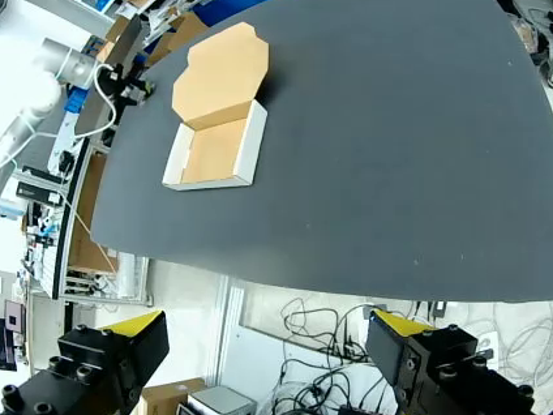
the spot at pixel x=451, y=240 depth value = 0.26 m
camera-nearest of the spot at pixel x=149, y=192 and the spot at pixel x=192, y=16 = The spot at pixel x=149, y=192
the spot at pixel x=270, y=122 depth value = 0.45 m
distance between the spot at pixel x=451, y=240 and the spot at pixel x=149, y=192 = 0.62 m
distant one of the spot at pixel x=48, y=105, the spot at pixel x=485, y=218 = The spot at pixel x=48, y=105
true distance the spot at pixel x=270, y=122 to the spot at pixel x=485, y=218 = 0.36 m
